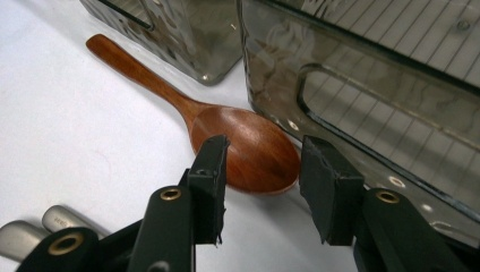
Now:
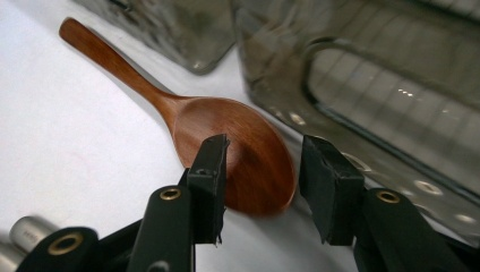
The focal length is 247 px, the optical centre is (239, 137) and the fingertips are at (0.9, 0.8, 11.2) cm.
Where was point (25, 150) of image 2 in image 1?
[53, 148]
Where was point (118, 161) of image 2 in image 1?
[137, 159]
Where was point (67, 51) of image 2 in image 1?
[91, 61]
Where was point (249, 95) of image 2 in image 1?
[252, 104]
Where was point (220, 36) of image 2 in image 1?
[227, 53]
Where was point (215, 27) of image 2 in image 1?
[224, 45]
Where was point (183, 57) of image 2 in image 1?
[196, 70]
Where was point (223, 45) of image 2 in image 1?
[230, 61]
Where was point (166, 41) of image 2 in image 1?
[182, 56]
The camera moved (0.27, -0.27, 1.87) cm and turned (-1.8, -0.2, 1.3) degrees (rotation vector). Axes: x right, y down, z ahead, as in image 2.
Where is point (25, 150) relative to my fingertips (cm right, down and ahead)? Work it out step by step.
Match in image 1: (53, 148)
Lens distortion: small
Corrected for the turn = (53, 148) rotated by (1.8, 0.2, -1.3) degrees = (55, 144)
Disparity in x = 55 − 25 = 30 px
Pixels from centre = 55 − 239 = -184 px
Depth = (focal length × move right − pixels from centre × move ahead) / disparity = (247 × 0.27 − (-184) × 1.87) / 30 = (66.69 − (-344.08)) / 30 = 410.77 / 30 = 13.7 cm
Right of the camera = (x − centre x) × depth / focal length = (25 − 239) × 13.7 / 247 = -11.9 cm
Down from the camera = (y − centre y) × depth / focal length = (150 − 137) × 13.7 / 247 = 0.7 cm
Offset = (right, down, depth) − fingertips = (-11.9, 0.7, 13.7) − (0.9, 0.8, 11.2) = (-12.8, -0.1, 2.5) cm
Is that point where the fingertips would close? no
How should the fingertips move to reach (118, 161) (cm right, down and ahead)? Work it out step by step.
Match in image 1: (137, 159)
Lens distortion: small
Corrected for the turn = (137, 159) rotated by (1.8, 0.2, -1.3) degrees = (139, 153)
Disparity in x = 139 − 118 = 21 px
Pixels from centre = 139 − 239 = -100 px
Depth = (focal length × move right − pixels from centre × move ahead) / disparity = (247 × 0.27 − (-100) × 1.87) / 21 = (66.69 − (-187)) / 21 = 253.69 / 21 = 12.1 cm
Right of the camera = (x − centre x) × depth / focal length = (118 − 239) × 12.1 / 247 = -5.9 cm
Down from the camera = (y − centre y) × depth / focal length = (161 − 137) × 12.1 / 247 = 1.2 cm
Offset = (right, down, depth) − fingertips = (-5.9, 1.2, 12.1) − (0.9, 0.8, 11.2) = (-6.8, 0.4, 0.9) cm
Is that point where the fingertips would close? no
